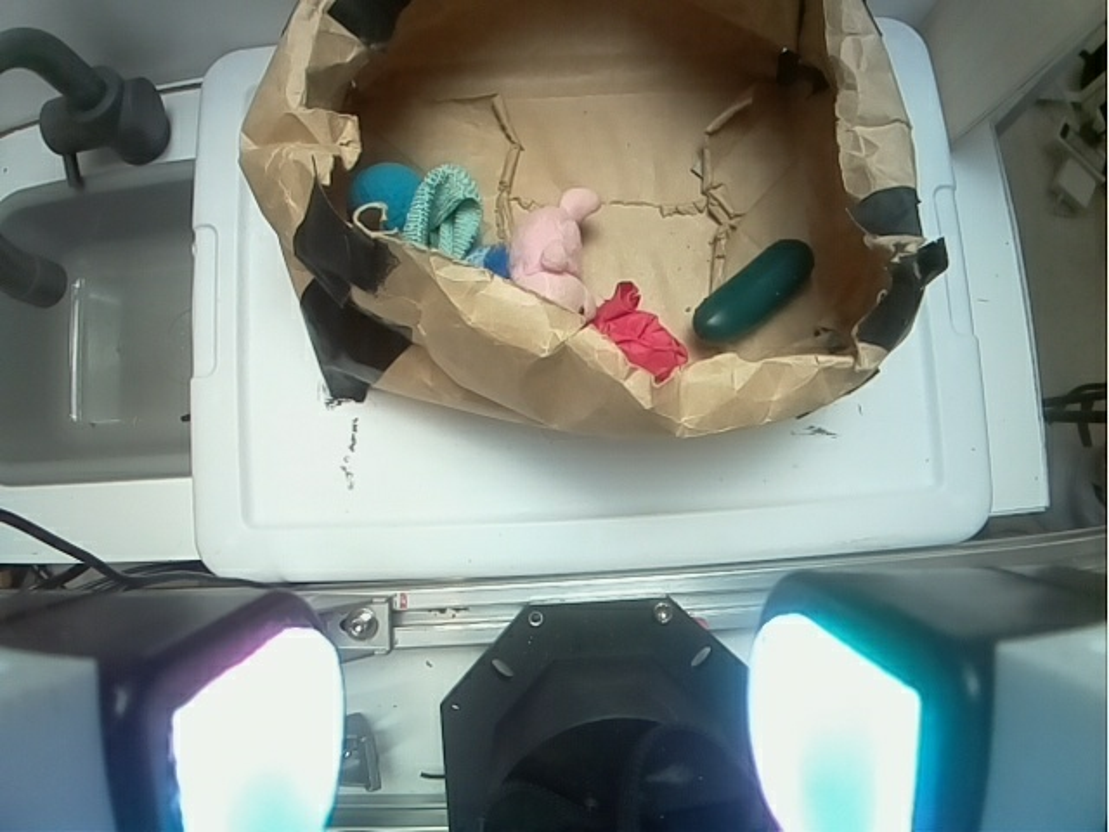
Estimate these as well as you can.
**What's your best estimate of how long the pickle is? Use cm.**
7.2 centimeters

**Is the breadth of the pickle smaller than 1 centimeter?**
no

**Give me the direct distance from the plush near (555,248) to the pickle near (754,290). Use cm.**
9.9 centimeters

**What distance separates the plush from the camera? Use cm.**
26.0 centimeters

**Compute the depth of the pickle in camera coordinates. Use cm.**
27.4 centimeters

